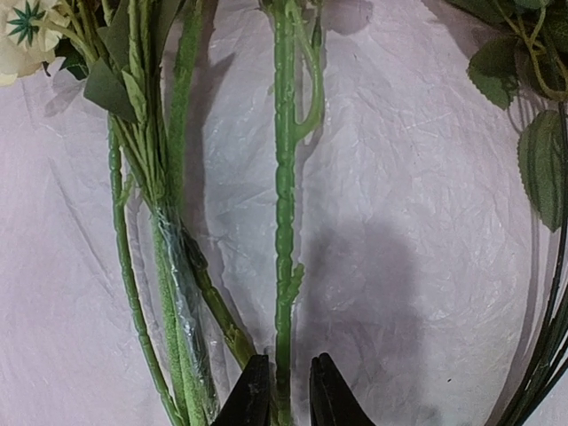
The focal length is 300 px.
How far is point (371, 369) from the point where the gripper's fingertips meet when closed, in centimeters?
3.0

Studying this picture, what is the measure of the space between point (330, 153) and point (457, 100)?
0.056m

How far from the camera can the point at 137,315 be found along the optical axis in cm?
10.6

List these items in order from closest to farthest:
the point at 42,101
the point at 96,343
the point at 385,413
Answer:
the point at 385,413
the point at 96,343
the point at 42,101

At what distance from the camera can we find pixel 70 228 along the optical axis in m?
0.121

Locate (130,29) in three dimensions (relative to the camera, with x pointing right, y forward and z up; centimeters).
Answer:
(-5.1, 7.8, 6.0)

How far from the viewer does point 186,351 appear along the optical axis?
98mm

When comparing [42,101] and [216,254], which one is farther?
[42,101]

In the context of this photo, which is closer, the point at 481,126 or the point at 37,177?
the point at 481,126

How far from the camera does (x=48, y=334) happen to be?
121 millimetres

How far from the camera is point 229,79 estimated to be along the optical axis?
11.6 centimetres

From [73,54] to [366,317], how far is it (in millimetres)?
162

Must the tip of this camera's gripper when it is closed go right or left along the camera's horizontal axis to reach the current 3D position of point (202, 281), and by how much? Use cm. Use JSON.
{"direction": "left", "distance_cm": 3.0}

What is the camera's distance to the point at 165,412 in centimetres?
10.7

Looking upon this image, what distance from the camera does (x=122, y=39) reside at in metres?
0.078

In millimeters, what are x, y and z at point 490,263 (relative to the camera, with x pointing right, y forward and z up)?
(73, 90, -18)

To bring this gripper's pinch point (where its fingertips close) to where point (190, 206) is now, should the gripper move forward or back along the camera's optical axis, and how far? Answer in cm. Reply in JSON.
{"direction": "forward", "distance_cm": 2.0}

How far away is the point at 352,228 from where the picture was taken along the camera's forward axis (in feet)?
0.329

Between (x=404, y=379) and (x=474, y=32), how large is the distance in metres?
0.145

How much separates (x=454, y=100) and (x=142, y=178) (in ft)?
0.394

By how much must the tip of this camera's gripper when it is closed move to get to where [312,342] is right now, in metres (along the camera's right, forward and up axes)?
(0.008, 0.006, 0.006)

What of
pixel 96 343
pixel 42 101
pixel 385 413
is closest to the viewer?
pixel 385 413

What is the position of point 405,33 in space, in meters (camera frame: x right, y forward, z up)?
(0.050, 0.104, 0.074)

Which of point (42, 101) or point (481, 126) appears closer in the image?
point (481, 126)

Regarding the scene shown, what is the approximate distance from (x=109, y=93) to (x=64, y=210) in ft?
0.251

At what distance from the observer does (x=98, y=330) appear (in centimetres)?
11.4
